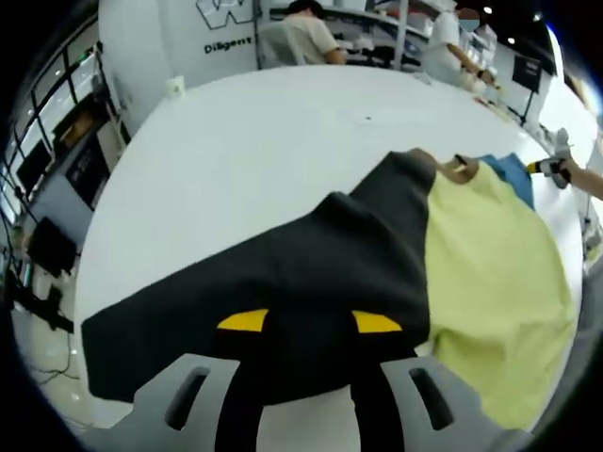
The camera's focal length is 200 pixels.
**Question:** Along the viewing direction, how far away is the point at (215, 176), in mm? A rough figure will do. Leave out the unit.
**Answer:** 179

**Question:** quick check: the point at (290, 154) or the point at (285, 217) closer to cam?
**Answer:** point at (285, 217)

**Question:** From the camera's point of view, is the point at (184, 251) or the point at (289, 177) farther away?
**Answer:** point at (289, 177)

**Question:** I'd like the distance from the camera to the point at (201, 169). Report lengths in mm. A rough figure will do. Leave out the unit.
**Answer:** 178

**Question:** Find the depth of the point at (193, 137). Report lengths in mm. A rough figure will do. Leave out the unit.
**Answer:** 195

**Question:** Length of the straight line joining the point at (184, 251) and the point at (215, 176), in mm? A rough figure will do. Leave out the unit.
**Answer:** 82

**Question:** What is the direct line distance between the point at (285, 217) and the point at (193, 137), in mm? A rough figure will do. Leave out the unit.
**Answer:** 152

